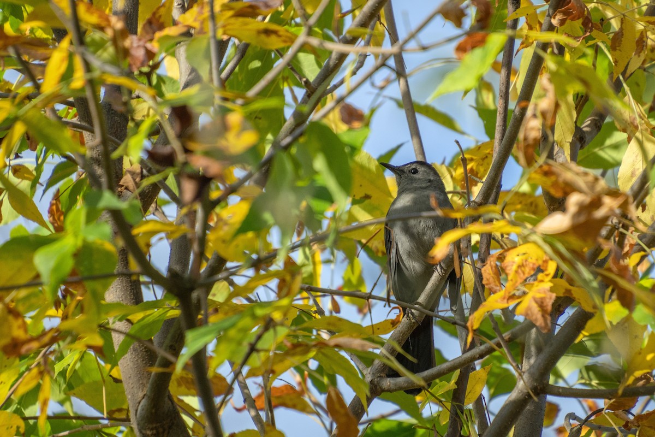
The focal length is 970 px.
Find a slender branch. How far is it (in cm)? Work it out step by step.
Position in the image: (314, 240)
Endpoints: (200, 279), (438, 211)
Span in pixels = √((438 − 200)² + (279 − 211)²) = 248 px
Physical span ≈ 18.8 cm
Distance from the camera = focal length × physical span ÷ span in pixels = 970 × 18.8 ÷ 248 = 73.5 cm
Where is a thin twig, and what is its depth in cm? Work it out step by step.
Position in the image: (380, 299)
Endpoints: (301, 285), (465, 324)
Span in pixels = √((465 − 301)² + (324 − 285)²) = 169 px
Physical span ≈ 15.9 cm
Distance from the camera = focal length × physical span ÷ span in pixels = 970 × 15.9 ÷ 169 = 91.3 cm
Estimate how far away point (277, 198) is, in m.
0.681
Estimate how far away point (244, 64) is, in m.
1.111
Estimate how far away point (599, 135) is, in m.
1.321
